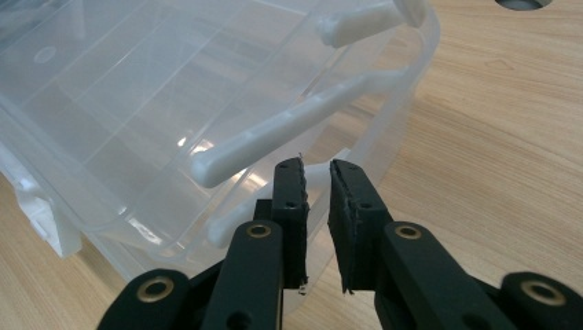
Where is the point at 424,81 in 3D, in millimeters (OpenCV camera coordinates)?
(115, -72, 257)

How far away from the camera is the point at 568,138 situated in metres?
0.21

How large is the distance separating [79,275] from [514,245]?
304mm

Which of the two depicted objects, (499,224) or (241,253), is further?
(499,224)

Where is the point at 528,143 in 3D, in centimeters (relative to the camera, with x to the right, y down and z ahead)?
(17.0, -1.5, 21.2)

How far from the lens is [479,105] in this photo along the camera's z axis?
0.771 feet

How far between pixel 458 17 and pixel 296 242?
1.021 feet

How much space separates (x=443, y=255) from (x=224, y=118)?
0.792 ft

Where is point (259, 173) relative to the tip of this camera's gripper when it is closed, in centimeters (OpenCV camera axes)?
(-3.5, 0.1, 13.2)

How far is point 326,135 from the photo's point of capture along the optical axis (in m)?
0.25

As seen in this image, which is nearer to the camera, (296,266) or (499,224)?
(296,266)

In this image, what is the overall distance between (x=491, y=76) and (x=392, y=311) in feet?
0.83

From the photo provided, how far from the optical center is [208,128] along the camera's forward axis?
0.28 meters

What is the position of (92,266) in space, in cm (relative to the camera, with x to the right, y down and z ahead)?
(-15.2, 7.8, 22.8)

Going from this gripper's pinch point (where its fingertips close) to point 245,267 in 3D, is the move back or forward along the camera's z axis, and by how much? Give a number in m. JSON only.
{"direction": "back", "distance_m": 0.053}

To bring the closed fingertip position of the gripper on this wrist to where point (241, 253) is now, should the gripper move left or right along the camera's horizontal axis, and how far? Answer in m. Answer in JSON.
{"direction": "left", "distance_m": 0.019}

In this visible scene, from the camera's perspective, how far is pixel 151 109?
304mm

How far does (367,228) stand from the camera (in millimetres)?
75

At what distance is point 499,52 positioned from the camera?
0.26m

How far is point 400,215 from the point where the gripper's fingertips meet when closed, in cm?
11.6

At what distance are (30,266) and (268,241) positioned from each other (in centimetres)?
27.3

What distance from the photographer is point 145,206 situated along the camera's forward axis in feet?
0.81

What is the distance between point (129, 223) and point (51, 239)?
66 millimetres

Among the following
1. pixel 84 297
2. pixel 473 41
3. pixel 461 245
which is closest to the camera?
pixel 461 245

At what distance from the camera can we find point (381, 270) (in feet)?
0.24

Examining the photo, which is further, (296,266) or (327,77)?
(327,77)

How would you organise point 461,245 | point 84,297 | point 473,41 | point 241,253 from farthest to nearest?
point 473,41
point 84,297
point 461,245
point 241,253
